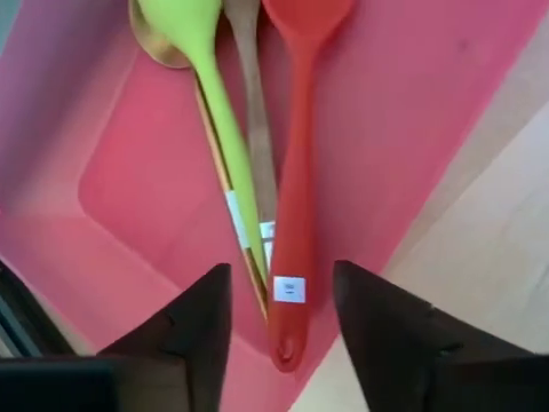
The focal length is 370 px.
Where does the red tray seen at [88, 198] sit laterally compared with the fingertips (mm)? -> left by 107
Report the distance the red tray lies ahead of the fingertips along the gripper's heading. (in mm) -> 119
